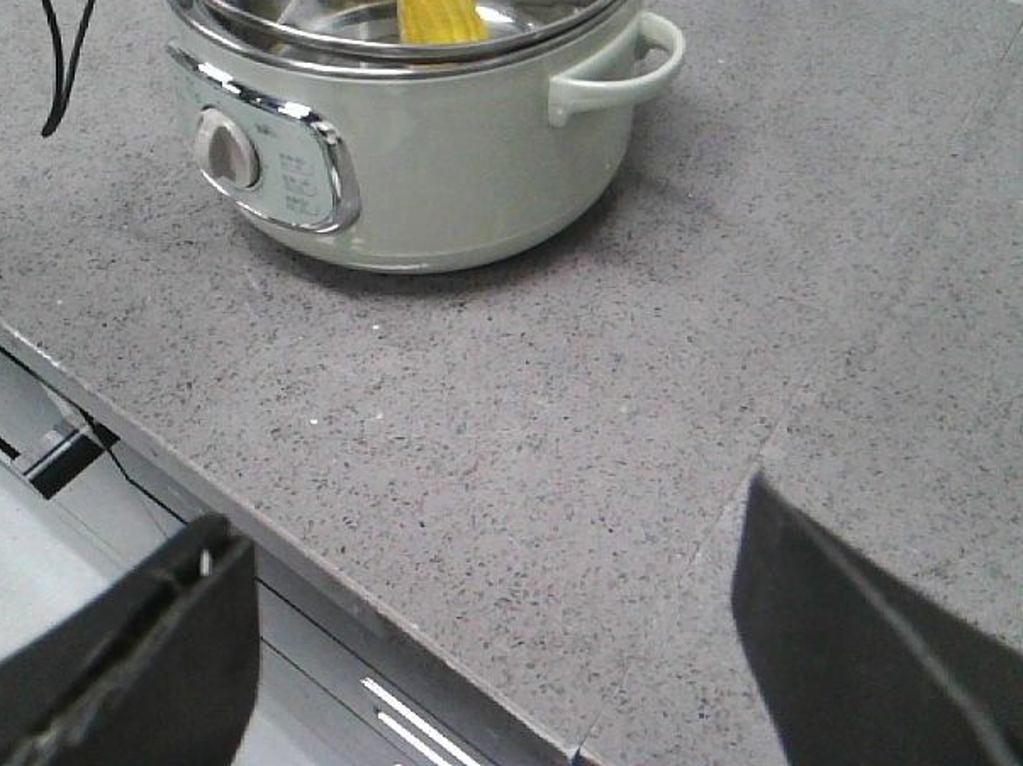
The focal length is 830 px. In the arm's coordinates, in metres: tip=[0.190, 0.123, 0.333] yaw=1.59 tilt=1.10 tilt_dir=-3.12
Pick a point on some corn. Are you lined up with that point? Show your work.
Corn: pixel (436, 7)
Spot straight below the gripper: below the picture
Gap right in the picture ≈ -0.025 m
Gap up in the picture ≈ 0.383 m
Picture right, in the arm's axes = (cos(yaw), sin(yaw)) = (cos(1.59), sin(1.59)) = (-0.019, 1.000)
Picture up, in the arm's axes = (-sin(yaw), cos(yaw)) = (-1.000, -0.019)
Move = gap right * picture right + gap up * picture up = -0.025 * (-0.019, 1.000) + 0.383 * (-1.000, -0.019) = (-0.383, -0.032) m
Target = tip + move = (0.190, 0.123) + (-0.383, -0.032) = (-0.193, 0.091) m
Length of the move = sqrt((-0.383)^2 + (-0.032)^2) = 0.384 m
Lined up (within 0.02 m)? 0.384 >= 0.02, so no
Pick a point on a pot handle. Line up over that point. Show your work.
Pot handle: pixel (575, 92)
Spot straight below the gripper: below the picture
Gap right in the picture ≈ 0.039 m
Gap up in the picture ≈ 0.264 m
Picture right, in the arm's axes = (cos(yaw), sin(yaw)) = (cos(1.59), sin(1.59)) = (-0.019, 1.000)
Picture up, in the arm's axes = (-sin(yaw), cos(yaw)) = (-1.000, -0.019)
Move = gap right * picture right + gap up * picture up = 0.039 * (-0.019, 1.000) + 0.264 * (-1.000, -0.019) = (-0.265, 0.034) m
Target = tip + move = (0.190, 0.123) + (-0.265, 0.034) = (-0.075, 0.157) m
Length of the move = sqrt((-0.265)^2 + 0.034^2) = 0.267 m
Lined up to begin with (within 0.02 m)? 0.267 >= 0.02, so no
